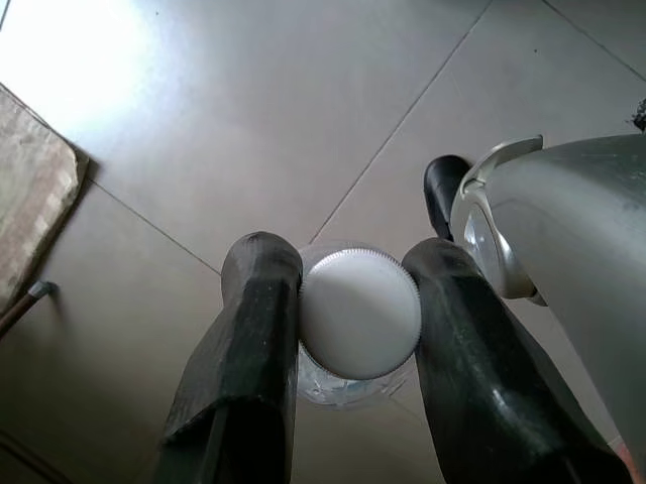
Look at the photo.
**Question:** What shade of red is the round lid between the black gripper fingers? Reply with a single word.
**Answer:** White

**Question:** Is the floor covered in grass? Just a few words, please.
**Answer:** No, it's tiled.

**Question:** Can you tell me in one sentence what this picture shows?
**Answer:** Two black gripper fingers hold a clear container with a round, ribbed-edged cap above a tiled floor, with a smooth grey object on the right and part of a mat on the left.

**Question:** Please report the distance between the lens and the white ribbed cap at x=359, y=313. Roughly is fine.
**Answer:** 82 millimeters

